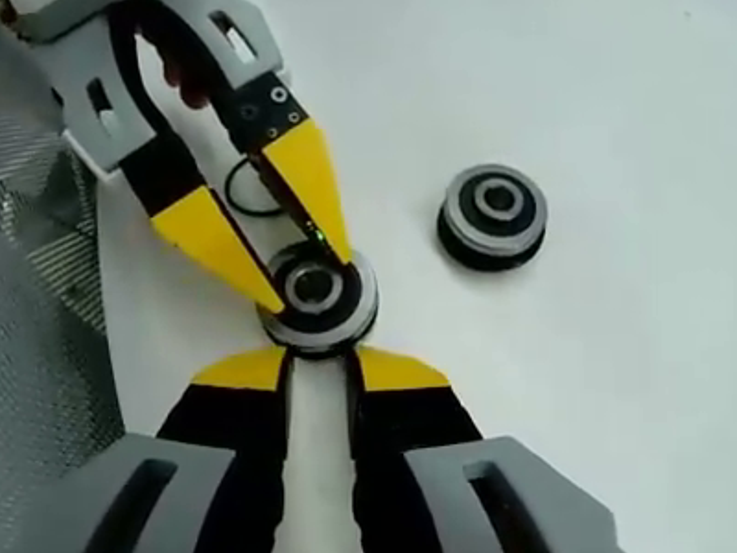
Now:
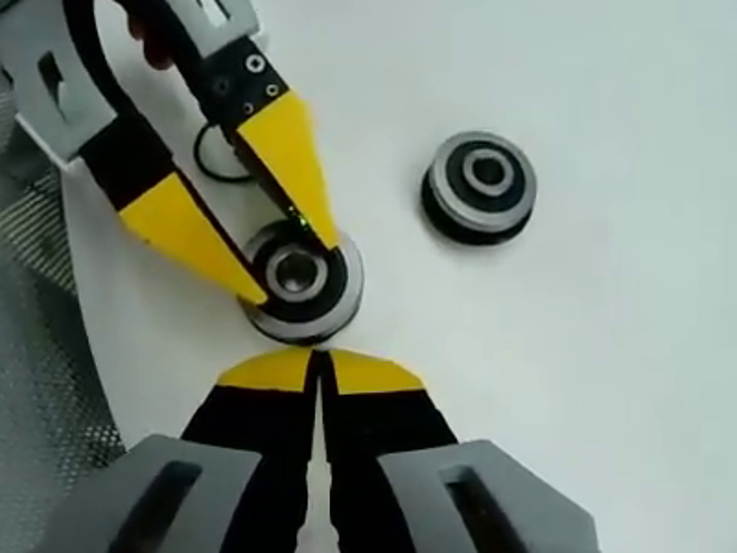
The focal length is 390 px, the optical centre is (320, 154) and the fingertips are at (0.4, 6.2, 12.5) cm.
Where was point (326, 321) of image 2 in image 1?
[340, 331]
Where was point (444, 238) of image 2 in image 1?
[460, 266]
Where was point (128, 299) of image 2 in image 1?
[152, 317]
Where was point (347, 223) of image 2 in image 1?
[363, 247]
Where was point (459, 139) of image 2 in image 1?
[472, 172]
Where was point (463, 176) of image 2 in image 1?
[475, 204]
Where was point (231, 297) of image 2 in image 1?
[250, 306]
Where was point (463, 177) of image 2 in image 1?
[475, 206]
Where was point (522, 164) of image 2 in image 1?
[532, 191]
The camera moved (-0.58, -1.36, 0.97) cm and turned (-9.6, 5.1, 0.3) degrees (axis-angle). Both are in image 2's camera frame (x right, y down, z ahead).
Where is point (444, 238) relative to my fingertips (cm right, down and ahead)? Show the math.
Match in image 1: (460, 266)
Lens distortion: small
Corrected for the turn = (460, 266) rotated by (9.6, -5.1, -0.3) degrees = (418, 195)
Parallax in y = 195 - 238 = -43 px
Pixels from centre = 195 - 154 = 41 px
Depth = (focal length * move down - pixels from centre * move ahead) / parallax = (390 * (-1.36) - 41 * 0.97) / (-43) = (-530.4 - 39.77) / (-43) = -570.17 / (-43) = 13.3 cm
Right of the camera ~ 4.5 cm
Down from the camera ~ 3.0 cm
From the fingertips = (right, down, depth) - fingertips = (4.5, 3.0, 13.3) - (0.4, 6.2, 12.5) = (4.1, -3.2, 0.8) cm
Would the fingertips close on that exact spot? no
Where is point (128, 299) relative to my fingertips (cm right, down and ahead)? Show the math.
Match in image 1: (152, 317)
Lens distortion: significant, but it mostly cancels in the depth
Corrected for the turn = (152, 317) rotated by (9.6, -5.1, -0.3) degrees = (120, 251)
Parallax in y = 251 - 299 = -48 px
Pixels from centre = 251 - 154 = 97 px
Depth = (focal length * move down - pixels from centre * move ahead) / parallax = (390 * (-1.36) - 97 * 0.97) / (-48) = (-530.4 - 94.09) / (-48) = -624.49 / (-48) = 13.0 cm
Right of the camera ~ -7.4 cm
Down from the camera ~ 5.6 cm
From the fingertips = (right, down, depth) - fingertips = (-7.4, 5.6, 13.0) - (0.4, 6.2, 12.5) = (-7.8, -0.6, 0.5) cm
Would the fingertips close on that exact spot? no
